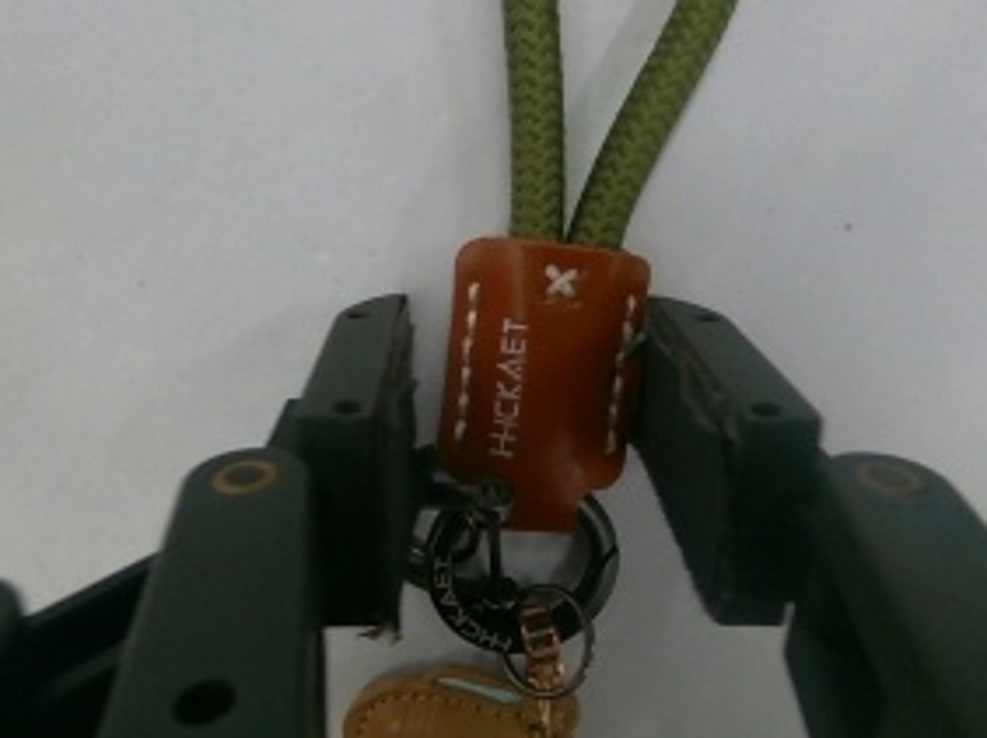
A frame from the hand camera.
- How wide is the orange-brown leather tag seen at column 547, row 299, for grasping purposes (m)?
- 0.023 m
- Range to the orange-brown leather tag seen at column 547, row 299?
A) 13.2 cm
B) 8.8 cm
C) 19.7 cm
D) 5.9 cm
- B)
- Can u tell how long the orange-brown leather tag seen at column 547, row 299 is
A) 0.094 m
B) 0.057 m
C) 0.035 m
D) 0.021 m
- C)
